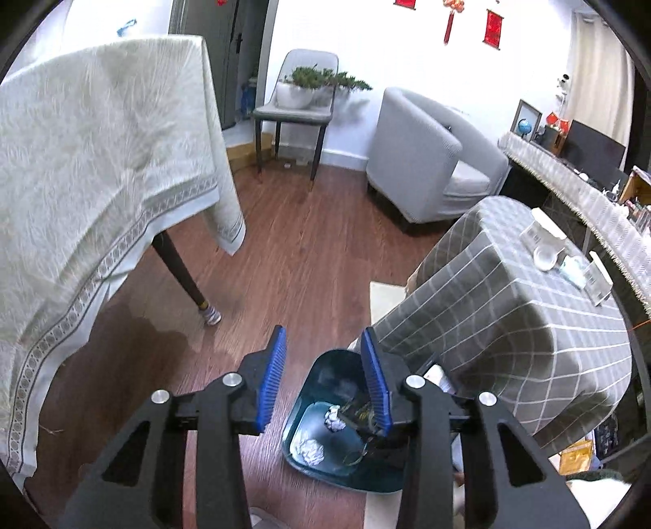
Question: Of the spot at pixel <146, 356> and the spot at pixel <316, 230>, which one is farther from the camera?
1. the spot at pixel <146, 356>
2. the spot at pixel <316, 230>
Answer: 2.

Question: Camera-wise, the spot at pixel <350, 335> or the spot at pixel <456, 125>, which is closer?
1. the spot at pixel <350, 335>
2. the spot at pixel <456, 125>
Answer: 1.

Question: How far is the spot at pixel <394, 235> from me, looking through this camera?
1. 1181 millimetres
2. 1812 millimetres
Answer: 1.

Question: Depth-wise, the spot at pixel <127, 209> or the spot at pixel <356, 471>: which comes first?
1. the spot at pixel <356, 471>
2. the spot at pixel <127, 209>
Answer: 2.

Question: Quick check: how far is the spot at pixel <316, 230> from the spot at pixel <127, 209>?
1. 101 millimetres
2. 210 millimetres
3. 438 millimetres
4. 911 millimetres
Answer: 4.

